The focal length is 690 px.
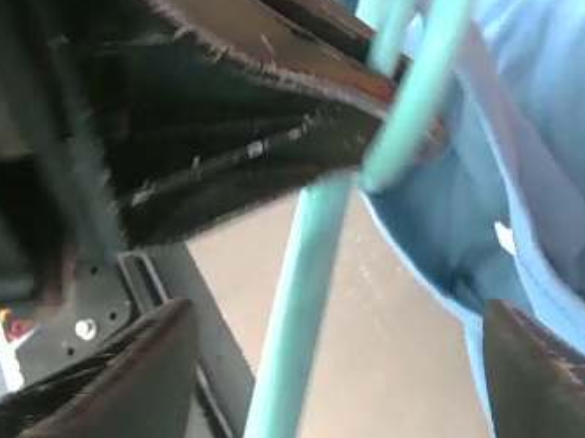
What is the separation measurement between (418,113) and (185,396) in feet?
0.235

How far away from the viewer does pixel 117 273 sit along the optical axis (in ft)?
1.580

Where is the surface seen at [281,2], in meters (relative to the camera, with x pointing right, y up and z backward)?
(-0.002, 0.041, -0.133)

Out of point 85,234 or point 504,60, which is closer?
point 85,234

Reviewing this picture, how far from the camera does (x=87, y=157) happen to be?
0.118 meters

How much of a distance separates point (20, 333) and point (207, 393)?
16.4cm

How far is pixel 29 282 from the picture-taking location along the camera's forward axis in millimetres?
134

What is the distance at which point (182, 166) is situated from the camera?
0.463 feet

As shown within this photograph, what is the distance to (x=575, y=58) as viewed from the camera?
0.318m

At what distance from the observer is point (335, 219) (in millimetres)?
168

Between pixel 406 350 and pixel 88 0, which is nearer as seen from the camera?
pixel 88 0

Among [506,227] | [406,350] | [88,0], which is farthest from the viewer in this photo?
[406,350]

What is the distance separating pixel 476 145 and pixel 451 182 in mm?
23

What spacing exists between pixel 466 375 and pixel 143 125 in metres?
0.270

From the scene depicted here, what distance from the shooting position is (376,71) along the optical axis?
0.149 meters

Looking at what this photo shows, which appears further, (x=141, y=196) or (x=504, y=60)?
(x=504, y=60)

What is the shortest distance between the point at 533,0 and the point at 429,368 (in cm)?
19.8

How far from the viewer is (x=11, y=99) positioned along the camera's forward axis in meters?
0.097

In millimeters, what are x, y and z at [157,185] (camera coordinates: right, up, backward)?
(-26, 7, -140)

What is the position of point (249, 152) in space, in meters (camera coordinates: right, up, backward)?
(-0.009, 0.014, -0.145)

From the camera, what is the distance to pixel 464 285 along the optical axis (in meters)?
0.349

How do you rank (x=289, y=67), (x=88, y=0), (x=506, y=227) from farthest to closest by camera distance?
(x=506, y=227) → (x=289, y=67) → (x=88, y=0)
